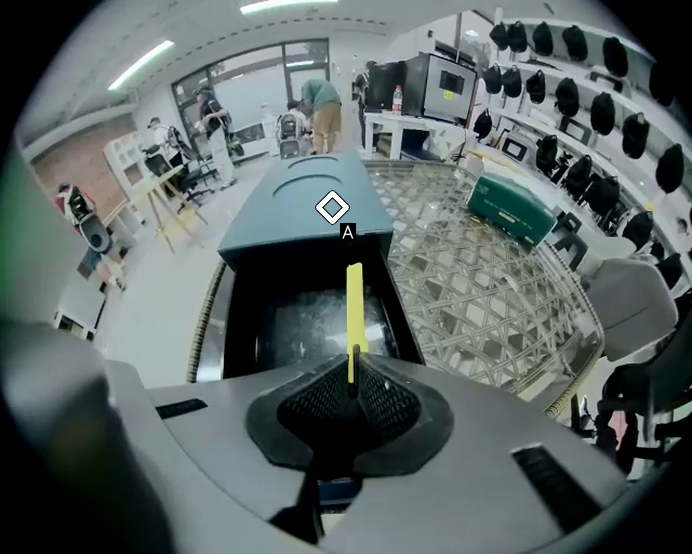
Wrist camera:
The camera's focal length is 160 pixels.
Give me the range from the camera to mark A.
I'd say 0.143m.
